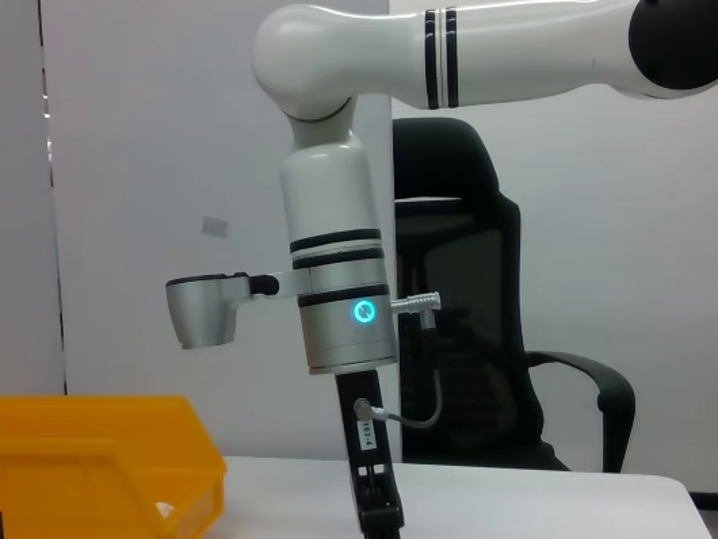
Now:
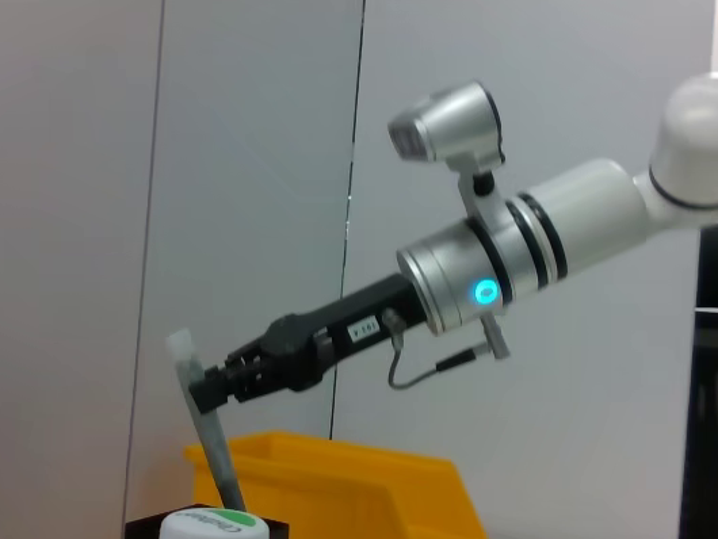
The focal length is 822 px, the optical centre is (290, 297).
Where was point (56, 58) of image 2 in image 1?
out of view
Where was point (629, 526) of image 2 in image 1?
hidden
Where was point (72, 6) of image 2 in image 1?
out of view
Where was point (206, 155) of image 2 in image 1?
out of view
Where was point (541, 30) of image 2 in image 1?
out of view
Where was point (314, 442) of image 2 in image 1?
[37, 402]
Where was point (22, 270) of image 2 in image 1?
out of view
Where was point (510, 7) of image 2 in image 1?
out of view
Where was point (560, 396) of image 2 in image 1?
[283, 308]
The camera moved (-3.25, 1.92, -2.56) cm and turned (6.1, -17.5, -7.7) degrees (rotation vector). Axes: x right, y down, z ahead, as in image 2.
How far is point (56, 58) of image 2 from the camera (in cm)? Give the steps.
Match in image 1: out of view, so can't triangulate
Estimated depth ≈ 59.8 cm
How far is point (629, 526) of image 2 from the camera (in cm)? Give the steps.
Match in image 1: hidden, so can't triangulate
Estimated depth ≈ 87.7 cm
